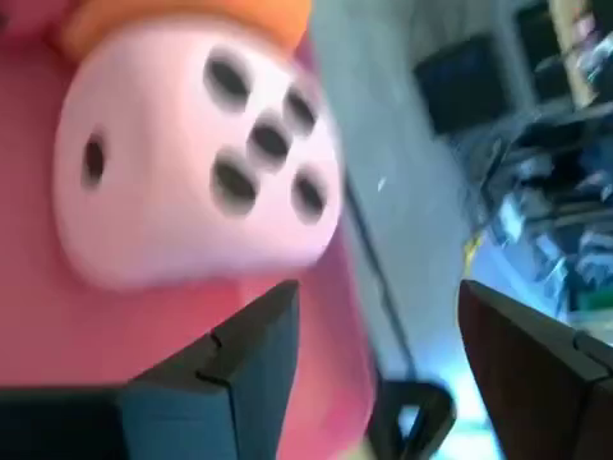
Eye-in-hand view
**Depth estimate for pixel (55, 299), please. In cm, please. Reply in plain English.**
From where the picture was taken, pixel (55, 299) is about 15.8 cm away.

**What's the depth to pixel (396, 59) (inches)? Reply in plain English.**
Seen from the camera, pixel (396, 59) lies at a depth of 94.3 in.

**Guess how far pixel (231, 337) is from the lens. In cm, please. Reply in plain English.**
The camera is separated from pixel (231, 337) by 7.4 cm.

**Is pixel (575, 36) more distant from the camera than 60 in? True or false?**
true

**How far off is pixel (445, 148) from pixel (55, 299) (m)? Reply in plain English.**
The 3D distance between pixel (55, 299) and pixel (445, 148) comes to 2.801 m.

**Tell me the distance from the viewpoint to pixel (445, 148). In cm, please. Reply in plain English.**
The depth of pixel (445, 148) is 270.3 cm.

